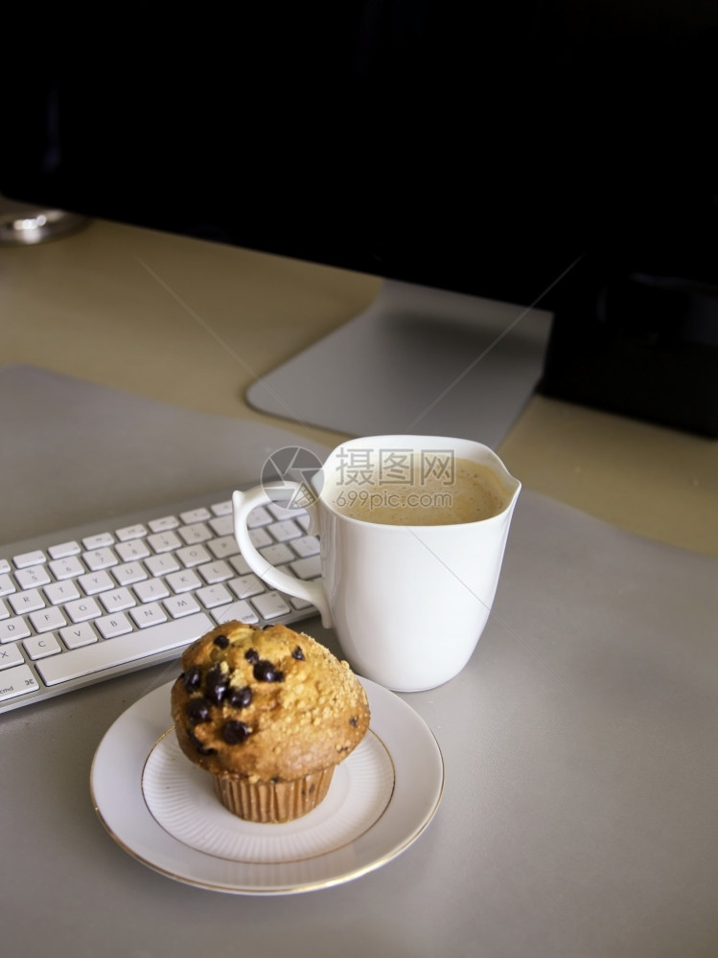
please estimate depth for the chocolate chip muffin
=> approx. 0.561 metres
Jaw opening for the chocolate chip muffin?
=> approx. 0.082 metres
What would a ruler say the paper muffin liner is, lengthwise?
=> approx. 0.044 metres
